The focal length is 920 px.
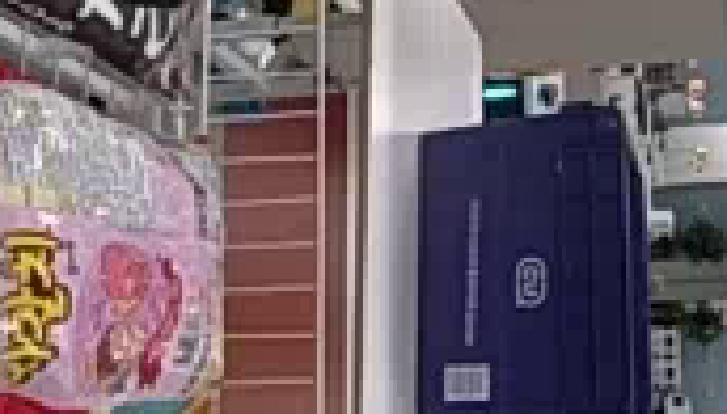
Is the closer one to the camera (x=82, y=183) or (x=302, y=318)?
(x=82, y=183)

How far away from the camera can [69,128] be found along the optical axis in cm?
43.0

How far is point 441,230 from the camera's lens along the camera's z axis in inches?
56.06

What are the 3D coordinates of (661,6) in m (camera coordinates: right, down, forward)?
(0.819, -0.557, 2.437)

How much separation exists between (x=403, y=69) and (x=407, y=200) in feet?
0.691

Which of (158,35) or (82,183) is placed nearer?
(82,183)

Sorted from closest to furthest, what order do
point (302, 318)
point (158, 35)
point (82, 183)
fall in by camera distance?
point (82, 183)
point (158, 35)
point (302, 318)

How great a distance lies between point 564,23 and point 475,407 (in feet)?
5.099

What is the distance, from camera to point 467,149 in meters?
1.433

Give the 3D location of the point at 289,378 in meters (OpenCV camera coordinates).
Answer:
(-0.113, 0.278, 1.536)

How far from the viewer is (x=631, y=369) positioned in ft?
4.087

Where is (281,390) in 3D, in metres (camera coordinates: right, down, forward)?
(-0.128, 0.304, 1.565)

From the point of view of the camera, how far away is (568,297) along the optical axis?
130.5cm

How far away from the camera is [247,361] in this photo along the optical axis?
160.0cm

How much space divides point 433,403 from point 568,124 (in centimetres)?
46.3

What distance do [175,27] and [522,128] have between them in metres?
0.918

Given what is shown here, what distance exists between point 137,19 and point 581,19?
7.284 ft

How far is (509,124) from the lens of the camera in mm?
1407

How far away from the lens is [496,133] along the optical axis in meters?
1.414

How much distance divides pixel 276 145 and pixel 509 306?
0.740m

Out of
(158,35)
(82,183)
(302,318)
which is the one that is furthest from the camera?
(302,318)

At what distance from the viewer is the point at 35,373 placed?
15.36 inches
